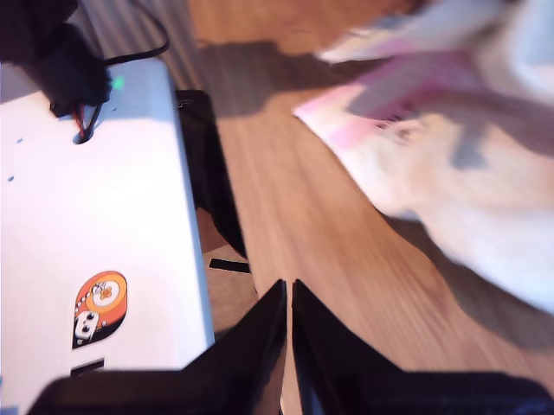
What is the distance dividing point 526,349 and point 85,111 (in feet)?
1.26

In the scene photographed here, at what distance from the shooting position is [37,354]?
237 mm

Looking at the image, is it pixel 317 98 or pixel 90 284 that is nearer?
pixel 90 284

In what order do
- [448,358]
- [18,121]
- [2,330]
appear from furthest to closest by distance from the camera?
[18,121] → [2,330] → [448,358]

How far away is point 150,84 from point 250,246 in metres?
0.22

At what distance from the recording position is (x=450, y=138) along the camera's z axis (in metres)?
0.28

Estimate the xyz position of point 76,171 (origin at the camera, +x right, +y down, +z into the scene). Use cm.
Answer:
(-17.2, -3.2, 32.8)

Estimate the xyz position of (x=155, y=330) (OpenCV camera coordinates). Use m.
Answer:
(-0.075, 0.072, 0.232)

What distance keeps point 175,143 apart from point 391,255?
202 millimetres

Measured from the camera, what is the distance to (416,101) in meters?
0.30

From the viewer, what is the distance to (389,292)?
220 mm

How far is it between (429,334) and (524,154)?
0.14 m

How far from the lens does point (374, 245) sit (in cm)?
23.9

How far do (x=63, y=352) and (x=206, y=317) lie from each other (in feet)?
0.28

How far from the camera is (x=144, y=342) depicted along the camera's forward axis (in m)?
0.23

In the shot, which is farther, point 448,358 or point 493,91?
point 493,91

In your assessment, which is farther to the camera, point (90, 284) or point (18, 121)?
point (18, 121)

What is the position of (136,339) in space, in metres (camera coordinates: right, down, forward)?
(-0.086, 0.076, 0.230)

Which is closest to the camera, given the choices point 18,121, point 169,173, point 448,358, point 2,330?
point 448,358

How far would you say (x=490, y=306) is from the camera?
205mm

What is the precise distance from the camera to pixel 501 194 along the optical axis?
0.24m

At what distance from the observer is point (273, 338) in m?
0.09

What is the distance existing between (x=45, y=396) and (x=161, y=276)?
0.21 metres
